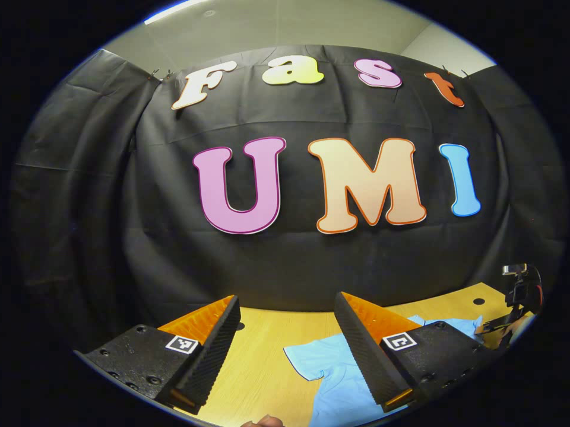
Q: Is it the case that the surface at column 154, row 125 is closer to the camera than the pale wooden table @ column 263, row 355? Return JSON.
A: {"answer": false}
